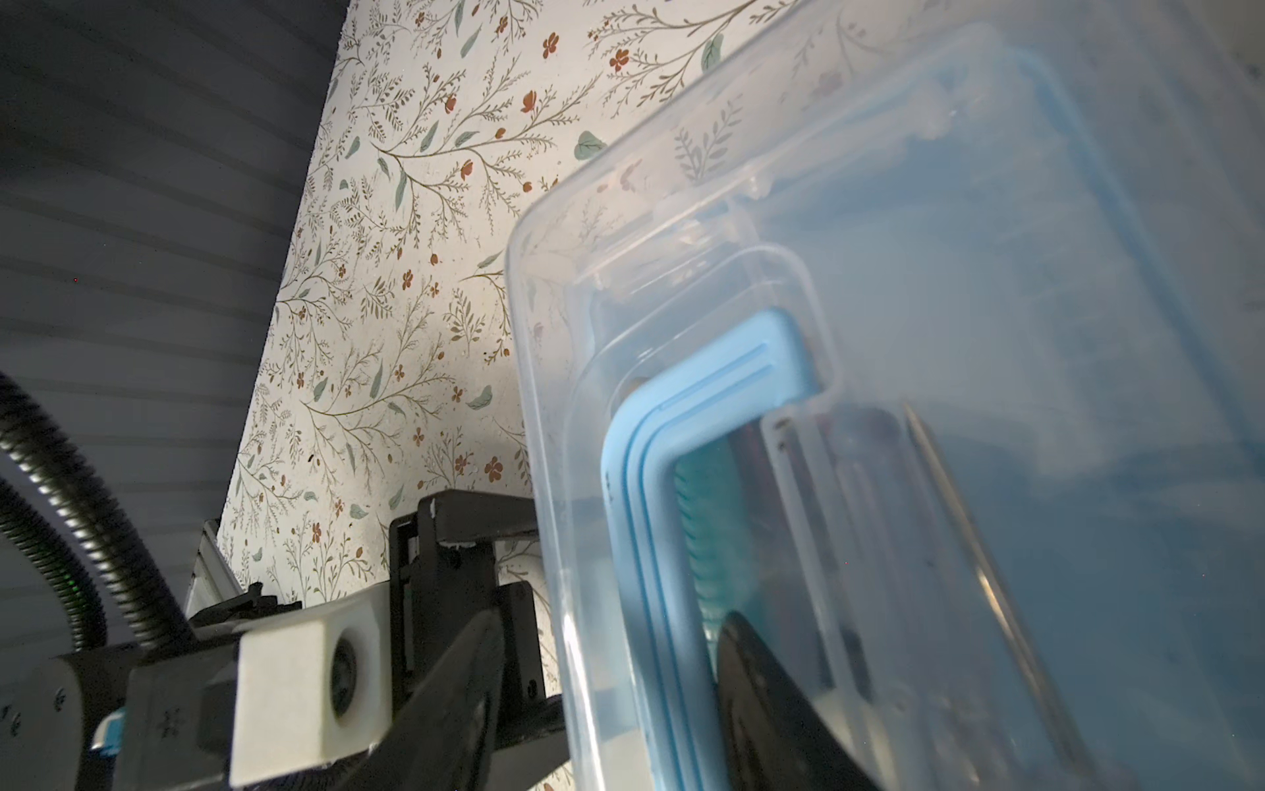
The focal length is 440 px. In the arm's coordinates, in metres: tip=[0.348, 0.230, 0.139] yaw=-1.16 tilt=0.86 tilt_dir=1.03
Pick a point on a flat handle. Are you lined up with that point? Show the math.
Flat handle: at (657, 479)
Going straight down, the gripper lands at: (617, 632)
Error right in the picture ≈ 0.009 m
Error up in the picture ≈ 0.031 m
Picture right, in the arm's axes = (cos(yaw), sin(yaw)) = (cos(-1.16), sin(-1.16)) = (0.399, -0.917)
Picture up, in the arm's axes = (-sin(yaw), cos(yaw)) = (0.917, 0.399)
Move = error right * picture right + error up * picture up = 0.009 * (0.399, -0.917) + 0.031 * (0.917, 0.399) = (0.032, 0.004) m
New position = tip + move = (0.348, 0.230) + (0.032, 0.004) = (0.380, 0.234) m
Length of the move = sqrt(0.032^2 + 0.004^2) = 0.032 m
Lined up (within 0.02 m)? 0.032 >= 0.02, so no
